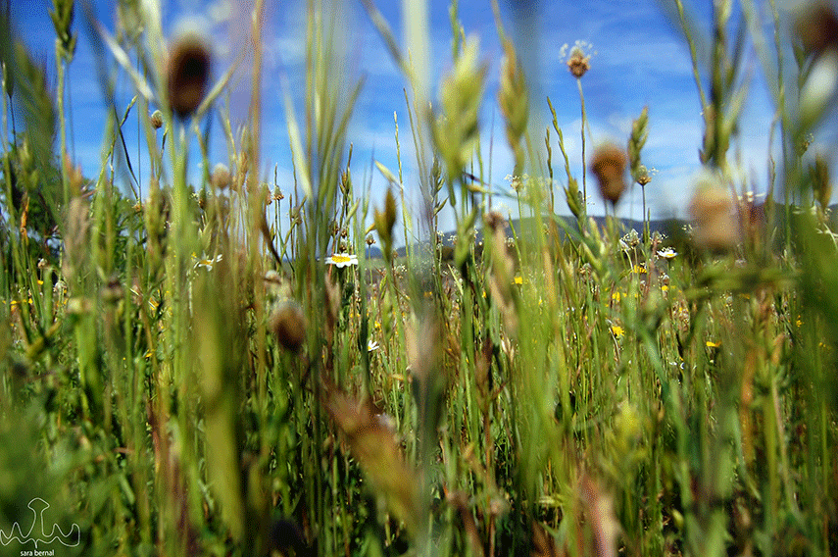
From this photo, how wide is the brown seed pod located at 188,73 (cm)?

0.7

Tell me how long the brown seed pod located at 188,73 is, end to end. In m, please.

0.015

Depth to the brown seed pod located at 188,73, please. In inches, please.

3.9

